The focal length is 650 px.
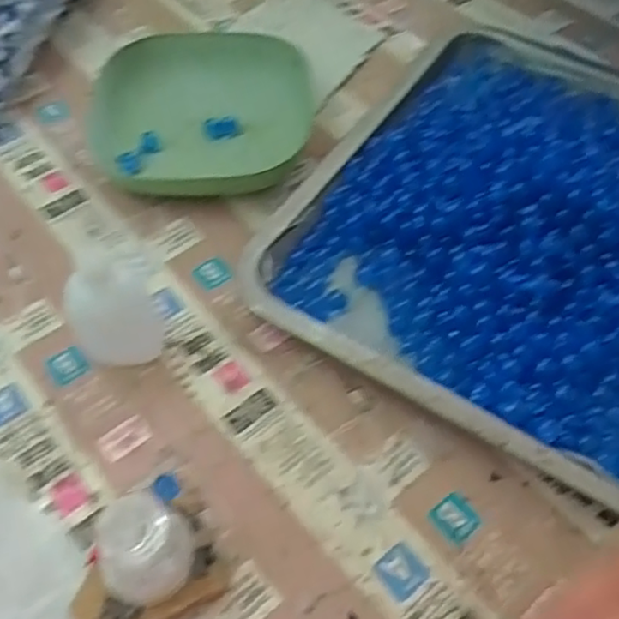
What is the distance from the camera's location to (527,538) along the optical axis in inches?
11.93

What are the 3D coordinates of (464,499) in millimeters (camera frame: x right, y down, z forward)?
(74, 91, 314)

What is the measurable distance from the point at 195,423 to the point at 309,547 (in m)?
0.084

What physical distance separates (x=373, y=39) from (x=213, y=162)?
17.5 centimetres

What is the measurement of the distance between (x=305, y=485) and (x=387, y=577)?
56mm

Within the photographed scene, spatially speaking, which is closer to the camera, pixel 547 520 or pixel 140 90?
pixel 547 520

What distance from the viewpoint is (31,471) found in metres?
0.316

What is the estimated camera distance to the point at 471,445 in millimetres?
330

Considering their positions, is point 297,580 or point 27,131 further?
point 27,131

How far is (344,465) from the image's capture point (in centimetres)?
32.3

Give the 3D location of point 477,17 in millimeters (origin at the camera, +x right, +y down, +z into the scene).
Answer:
(141, -246, 551)

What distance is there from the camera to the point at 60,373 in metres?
0.348

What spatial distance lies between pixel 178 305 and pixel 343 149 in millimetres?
149

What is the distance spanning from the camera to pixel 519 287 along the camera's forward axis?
35.6cm

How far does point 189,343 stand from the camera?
360mm

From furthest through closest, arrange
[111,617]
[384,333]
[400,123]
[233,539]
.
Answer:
[400,123] > [384,333] > [233,539] > [111,617]

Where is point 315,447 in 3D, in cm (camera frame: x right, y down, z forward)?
(0.3, 6.9, 32.8)

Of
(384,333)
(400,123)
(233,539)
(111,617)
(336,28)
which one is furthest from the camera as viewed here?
(336,28)

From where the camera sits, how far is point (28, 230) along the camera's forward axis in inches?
15.98

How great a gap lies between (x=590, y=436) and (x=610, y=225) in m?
0.124

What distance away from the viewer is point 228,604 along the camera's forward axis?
0.285 m

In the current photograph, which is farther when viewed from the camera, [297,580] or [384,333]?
[384,333]

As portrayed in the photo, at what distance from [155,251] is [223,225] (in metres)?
0.045
